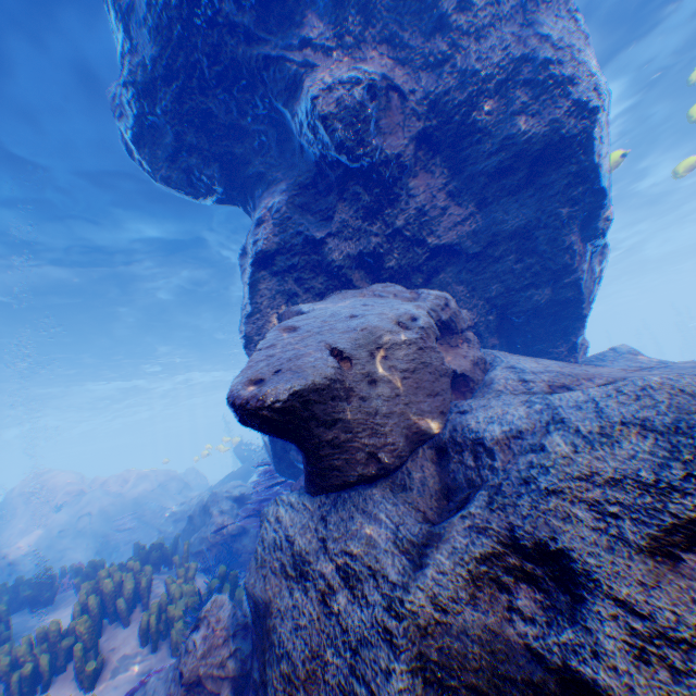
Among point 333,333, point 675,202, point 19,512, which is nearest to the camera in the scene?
point 333,333

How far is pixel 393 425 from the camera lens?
3041 millimetres

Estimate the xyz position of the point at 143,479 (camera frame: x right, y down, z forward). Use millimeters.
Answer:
(-10870, 6949, 18453)

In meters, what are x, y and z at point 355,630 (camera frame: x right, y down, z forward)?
(0.04, 1.65, 2.04)

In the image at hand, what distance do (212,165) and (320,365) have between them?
16.0 feet

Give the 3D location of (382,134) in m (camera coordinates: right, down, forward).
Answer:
(0.47, -2.92, 4.75)

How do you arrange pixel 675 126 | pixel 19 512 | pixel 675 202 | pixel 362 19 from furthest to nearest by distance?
pixel 675 202
pixel 19 512
pixel 675 126
pixel 362 19

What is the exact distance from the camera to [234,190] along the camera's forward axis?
6.27 m

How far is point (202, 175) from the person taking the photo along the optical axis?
586 cm

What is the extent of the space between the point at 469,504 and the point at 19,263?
18.1 meters

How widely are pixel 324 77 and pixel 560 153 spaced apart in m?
3.44

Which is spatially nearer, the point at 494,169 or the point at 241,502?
the point at 494,169

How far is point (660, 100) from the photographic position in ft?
45.0

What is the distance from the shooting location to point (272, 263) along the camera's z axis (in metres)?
5.65

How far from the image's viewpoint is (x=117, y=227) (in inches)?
512

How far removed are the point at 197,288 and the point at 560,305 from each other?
58.1ft

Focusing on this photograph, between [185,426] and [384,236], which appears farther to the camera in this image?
[185,426]

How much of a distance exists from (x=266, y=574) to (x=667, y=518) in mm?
2613

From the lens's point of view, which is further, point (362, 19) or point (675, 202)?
point (675, 202)

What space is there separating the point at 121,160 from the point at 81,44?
3208 millimetres

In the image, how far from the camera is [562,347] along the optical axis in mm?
6664

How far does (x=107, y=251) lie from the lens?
1416 cm

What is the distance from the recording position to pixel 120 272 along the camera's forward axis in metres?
15.8
